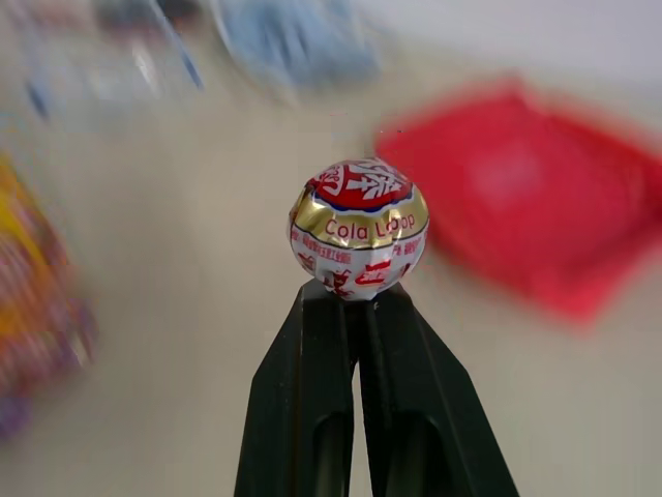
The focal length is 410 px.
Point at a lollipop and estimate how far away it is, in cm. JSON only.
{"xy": [359, 229], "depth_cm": 7.0}
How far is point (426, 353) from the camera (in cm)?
6.7
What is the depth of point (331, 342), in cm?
6.8
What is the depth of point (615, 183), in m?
0.356
